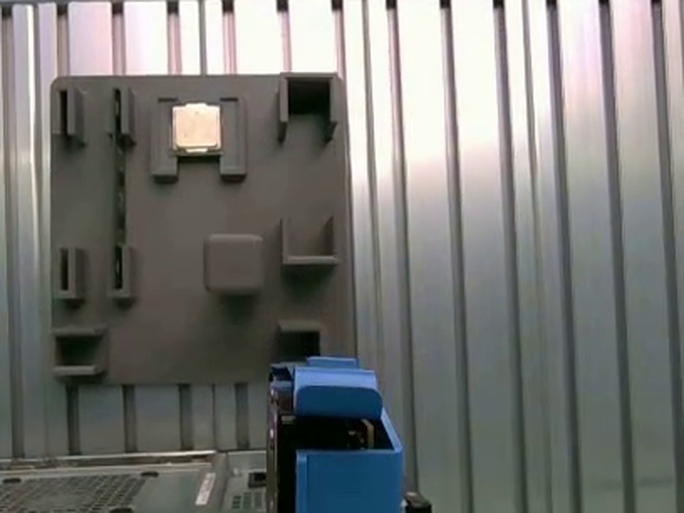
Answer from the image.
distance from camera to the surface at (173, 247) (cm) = 46
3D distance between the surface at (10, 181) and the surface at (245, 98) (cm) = 18
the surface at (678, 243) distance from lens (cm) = 51
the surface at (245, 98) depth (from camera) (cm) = 47
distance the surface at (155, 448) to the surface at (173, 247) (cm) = 14
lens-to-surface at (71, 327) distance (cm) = 41
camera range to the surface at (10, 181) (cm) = 45
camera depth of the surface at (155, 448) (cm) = 44
